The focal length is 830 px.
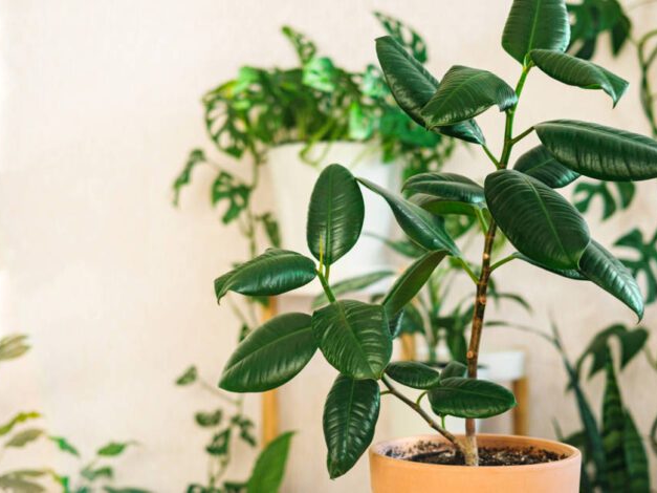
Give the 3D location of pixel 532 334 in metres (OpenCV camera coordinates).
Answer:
(0.44, 0.19, 1.80)

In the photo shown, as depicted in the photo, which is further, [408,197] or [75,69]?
[75,69]

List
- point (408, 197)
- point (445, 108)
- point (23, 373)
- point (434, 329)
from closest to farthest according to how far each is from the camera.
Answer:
point (445, 108)
point (408, 197)
point (434, 329)
point (23, 373)

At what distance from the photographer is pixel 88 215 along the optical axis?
6.33ft

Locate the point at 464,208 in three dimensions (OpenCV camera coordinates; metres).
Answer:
(0.14, -0.04, 0.88)

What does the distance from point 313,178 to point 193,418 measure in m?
0.67

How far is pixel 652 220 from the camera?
171 centimetres

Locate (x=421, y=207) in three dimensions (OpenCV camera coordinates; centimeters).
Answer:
(10, -4, 87)

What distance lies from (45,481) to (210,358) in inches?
18.0

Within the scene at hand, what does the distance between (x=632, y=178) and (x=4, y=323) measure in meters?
1.58

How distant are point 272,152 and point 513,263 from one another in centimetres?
58

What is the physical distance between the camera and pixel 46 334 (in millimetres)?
1905

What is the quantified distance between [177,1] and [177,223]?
519 millimetres

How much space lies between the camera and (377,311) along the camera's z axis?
70 cm

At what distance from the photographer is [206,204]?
1.94m

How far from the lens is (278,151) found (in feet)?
5.55

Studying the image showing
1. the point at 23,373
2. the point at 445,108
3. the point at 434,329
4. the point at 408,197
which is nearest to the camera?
the point at 445,108

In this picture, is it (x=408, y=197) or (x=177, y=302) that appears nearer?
(x=408, y=197)

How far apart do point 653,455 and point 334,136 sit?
909mm

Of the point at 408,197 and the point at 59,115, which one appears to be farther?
the point at 59,115

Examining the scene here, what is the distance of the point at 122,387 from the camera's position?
1.92m

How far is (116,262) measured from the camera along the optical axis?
6.34 feet

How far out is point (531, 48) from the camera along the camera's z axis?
77cm
